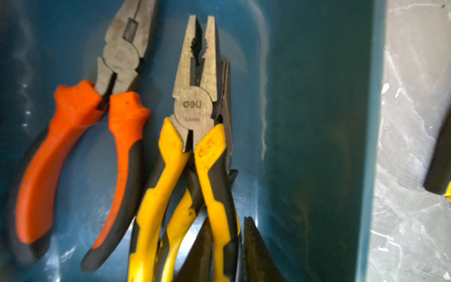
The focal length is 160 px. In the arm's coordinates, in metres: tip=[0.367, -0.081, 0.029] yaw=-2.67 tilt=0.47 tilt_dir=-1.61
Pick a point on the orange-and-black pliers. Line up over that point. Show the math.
Orange-and-black pliers: at (82, 101)
Where the gripper would land: (227, 225)
Offset right in the image: about -0.071 m
Offset up in the image: about 0.067 m
Image right, in the arm's axes = (cos(yaw), sin(yaw)) = (cos(-2.67), sin(-2.67)) = (-0.891, -0.454)
Image up, in the arm's axes = (-sin(yaw), cos(yaw)) = (0.454, -0.891)
Move = offset right * image right + offset up * image up = -0.071 * (-0.891, -0.454) + 0.067 * (0.454, -0.891) = (0.094, -0.027) m
New position = tip + move = (0.367, -0.081) + (0.094, -0.027) = (0.461, -0.108) m
Length of the move = sqrt(0.094^2 + (-0.027)^2) = 0.098 m
Lined up before moving (within 0.02 m)? 0.098 >= 0.02, so no
